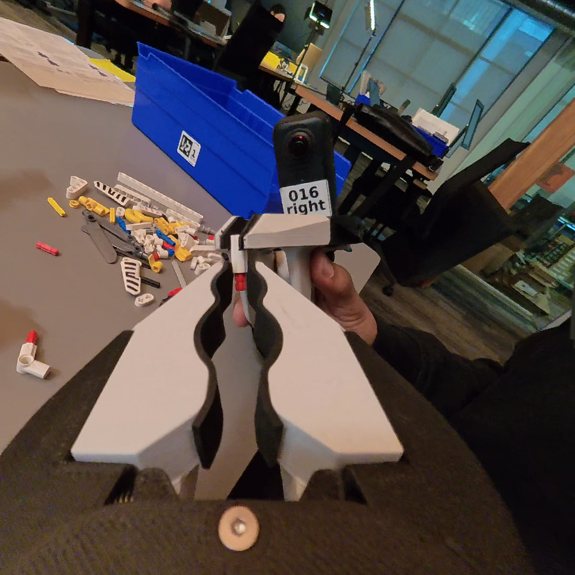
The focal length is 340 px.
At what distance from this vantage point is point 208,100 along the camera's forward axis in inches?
15.87

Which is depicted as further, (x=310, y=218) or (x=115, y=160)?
(x=115, y=160)

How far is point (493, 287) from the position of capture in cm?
426.6

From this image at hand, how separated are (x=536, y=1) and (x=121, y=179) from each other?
636.5 cm

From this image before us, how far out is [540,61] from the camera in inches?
214.91

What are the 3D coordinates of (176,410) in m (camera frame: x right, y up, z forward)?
(-0.024, -0.026, 0.069)

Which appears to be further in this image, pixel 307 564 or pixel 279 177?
pixel 279 177

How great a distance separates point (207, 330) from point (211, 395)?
26 millimetres

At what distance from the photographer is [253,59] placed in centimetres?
230.1

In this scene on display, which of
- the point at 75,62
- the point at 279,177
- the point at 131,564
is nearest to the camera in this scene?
the point at 131,564

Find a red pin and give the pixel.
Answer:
[240, 283]

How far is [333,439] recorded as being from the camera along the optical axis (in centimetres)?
6.8

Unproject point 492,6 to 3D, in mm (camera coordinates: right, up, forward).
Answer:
(2831, 3980, 5377)

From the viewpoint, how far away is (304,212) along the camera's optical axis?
287 millimetres

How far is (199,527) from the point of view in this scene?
4.8 centimetres

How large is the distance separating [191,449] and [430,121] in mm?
2761

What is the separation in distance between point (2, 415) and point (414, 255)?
2.420 metres

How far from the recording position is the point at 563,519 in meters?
0.199
